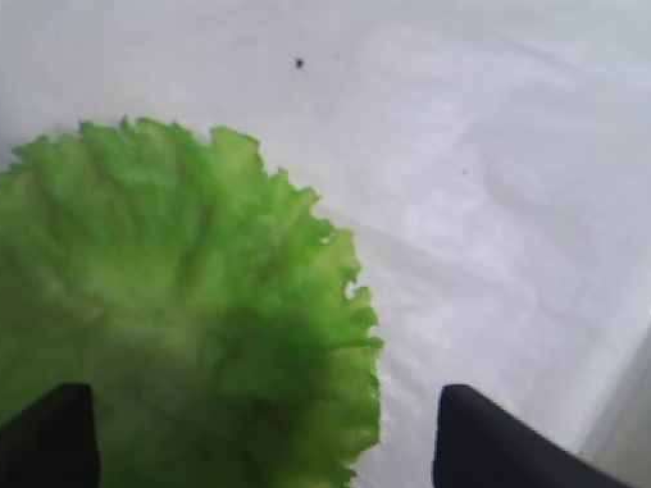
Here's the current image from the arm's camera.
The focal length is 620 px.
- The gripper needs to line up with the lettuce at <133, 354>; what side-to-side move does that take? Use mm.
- 32 mm left
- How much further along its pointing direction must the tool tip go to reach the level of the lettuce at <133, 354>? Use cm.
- 2.7 cm
